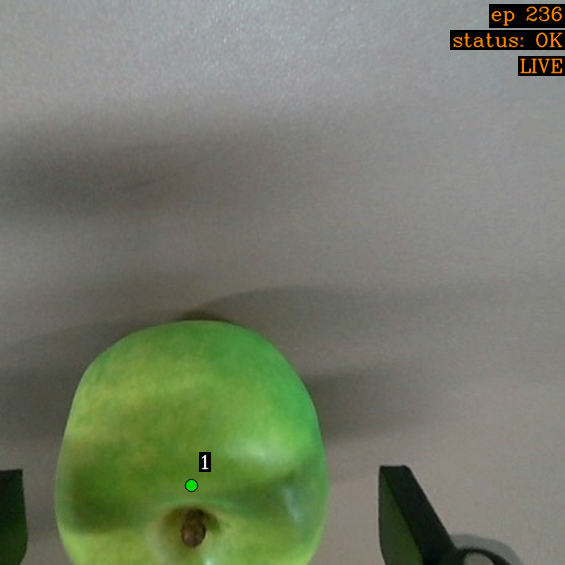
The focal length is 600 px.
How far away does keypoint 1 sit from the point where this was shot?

It's 155 mm away.

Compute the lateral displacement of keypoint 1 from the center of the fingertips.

2 mm left, roughly.

